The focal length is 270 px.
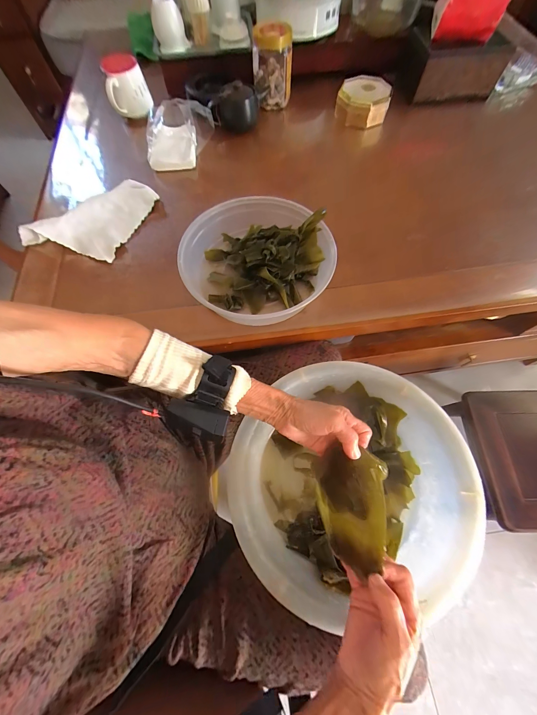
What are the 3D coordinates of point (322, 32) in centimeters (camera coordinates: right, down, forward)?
(13.6, -81.8, 69.1)

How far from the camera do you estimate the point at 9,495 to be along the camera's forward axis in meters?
0.190

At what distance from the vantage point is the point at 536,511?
0.543 metres

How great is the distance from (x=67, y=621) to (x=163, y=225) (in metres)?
0.589

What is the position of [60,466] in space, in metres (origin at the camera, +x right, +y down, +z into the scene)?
(-0.168, 0.088, 0.220)

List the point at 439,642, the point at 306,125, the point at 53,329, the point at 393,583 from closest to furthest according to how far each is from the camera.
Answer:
the point at 53,329
the point at 393,583
the point at 439,642
the point at 306,125

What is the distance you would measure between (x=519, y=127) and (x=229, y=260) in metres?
0.751

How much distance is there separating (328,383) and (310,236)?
25.1 cm

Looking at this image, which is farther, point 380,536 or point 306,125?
point 306,125

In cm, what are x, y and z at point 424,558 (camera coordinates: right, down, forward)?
(21.0, 27.1, 37.3)

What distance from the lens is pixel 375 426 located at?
0.462 metres

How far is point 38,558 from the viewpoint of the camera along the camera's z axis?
201 millimetres

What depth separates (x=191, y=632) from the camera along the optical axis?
33.4 cm

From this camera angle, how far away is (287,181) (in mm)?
873

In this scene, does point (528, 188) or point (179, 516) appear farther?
point (528, 188)

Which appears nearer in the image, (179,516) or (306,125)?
(179,516)

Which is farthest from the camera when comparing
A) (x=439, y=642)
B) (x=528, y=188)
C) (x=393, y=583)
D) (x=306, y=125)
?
(x=306, y=125)

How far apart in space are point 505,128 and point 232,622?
3.585 ft

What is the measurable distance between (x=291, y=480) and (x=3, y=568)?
36.3 centimetres

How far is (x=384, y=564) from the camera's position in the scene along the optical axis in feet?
0.962

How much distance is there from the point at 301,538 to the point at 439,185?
0.748 metres

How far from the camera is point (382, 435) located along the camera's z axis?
45.6 centimetres

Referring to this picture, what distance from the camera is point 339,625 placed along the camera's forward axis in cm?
31.2
